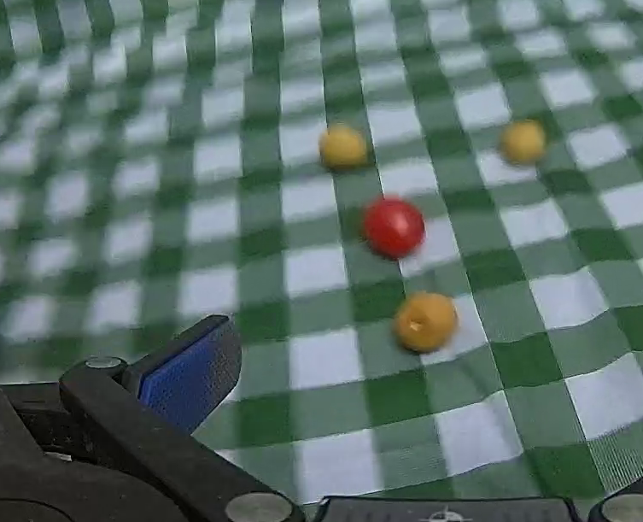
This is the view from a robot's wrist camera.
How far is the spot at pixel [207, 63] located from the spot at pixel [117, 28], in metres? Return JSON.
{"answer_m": 0.162}
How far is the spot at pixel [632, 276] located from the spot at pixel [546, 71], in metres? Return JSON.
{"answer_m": 0.189}
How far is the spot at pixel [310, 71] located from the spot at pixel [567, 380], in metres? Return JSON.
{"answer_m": 0.310}
